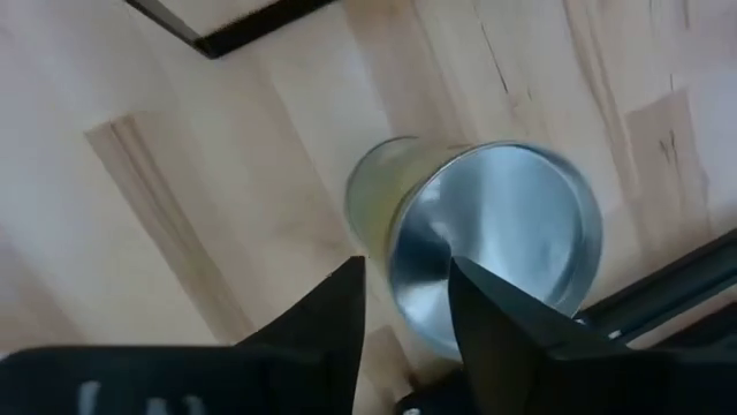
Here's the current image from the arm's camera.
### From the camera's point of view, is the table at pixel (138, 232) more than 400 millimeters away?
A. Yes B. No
B. No

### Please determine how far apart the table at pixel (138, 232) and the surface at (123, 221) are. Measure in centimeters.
0.8 centimeters

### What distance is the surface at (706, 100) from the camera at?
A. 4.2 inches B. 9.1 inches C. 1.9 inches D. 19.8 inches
B. 9.1 inches

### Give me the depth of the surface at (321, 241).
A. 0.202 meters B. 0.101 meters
A. 0.202 meters

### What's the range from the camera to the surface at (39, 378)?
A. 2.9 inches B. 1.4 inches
B. 1.4 inches

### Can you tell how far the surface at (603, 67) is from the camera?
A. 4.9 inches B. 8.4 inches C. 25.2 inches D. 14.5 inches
B. 8.4 inches

